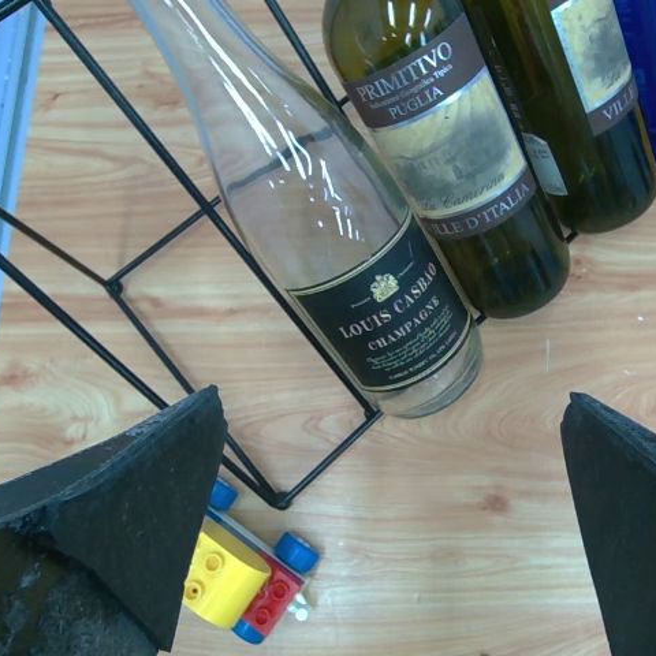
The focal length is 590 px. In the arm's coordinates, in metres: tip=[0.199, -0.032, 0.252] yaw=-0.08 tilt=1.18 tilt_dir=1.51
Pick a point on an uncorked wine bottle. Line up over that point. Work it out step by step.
Uncorked wine bottle: at (554, 40)
Spot straight below the gripper: (405, 469)
Gap right in the image ≈ 0.080 m
Gap up in the image ≈ 0.209 m
Image right, in the arm's axes = (cos(yaw), sin(yaw)) = (cos(-0.08), sin(-0.08)) = (0.997, -0.080)
Image up, in the arm's axes = (-sin(yaw), cos(yaw)) = (0.080, 0.997)
Move = gap right · image right + gap up · image up = 0.080 · (0.997, -0.080) + 0.209 · (0.080, 0.997) = (0.096, 0.202) m
New position = tip + move = (0.199, -0.032) + (0.096, 0.202) = (0.295, 0.170) m
Length of the move = √(0.096² + 0.202²) = 0.224 m
Lined up before moving (within 0.02 m)? 0.224 ≥ 0.02, so no
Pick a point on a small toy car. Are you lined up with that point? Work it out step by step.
Small toy car: at (248, 577)
Spot straight below the gripper: (405, 469)
Gap right in the image ≈ -0.077 m
Gap up in the image ≈ -0.059 m
Image right, in the arm's axes = (cos(yaw), sin(yaw)) = (cos(-0.08), sin(-0.08)) = (0.997, -0.080)
Image up, in the arm's axes = (-sin(yaw), cos(yaw)) = (0.080, 0.997)
Move = gap right · image right + gap up · image up = -0.077 · (0.997, -0.080) + (-0.059) · (0.080, 0.997) = (-0.081, -0.053) m
New position = tip + move = (0.199, -0.032) + (-0.081, -0.053) = (0.118, -0.085) m
Length of the move = √((-0.081)² + (-0.053)²) = 0.097 m
Lined up (within 0.02 m)? 0.097 ≥ 0.02, so no
